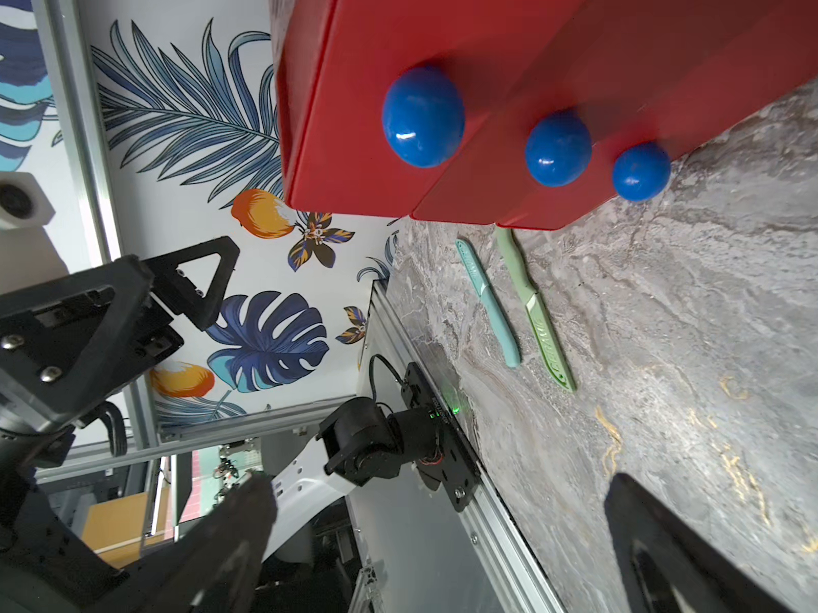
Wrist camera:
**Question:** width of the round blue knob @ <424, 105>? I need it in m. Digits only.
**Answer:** 0.029

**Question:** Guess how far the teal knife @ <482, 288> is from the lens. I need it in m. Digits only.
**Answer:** 0.389

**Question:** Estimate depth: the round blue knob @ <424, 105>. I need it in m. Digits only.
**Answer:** 0.117

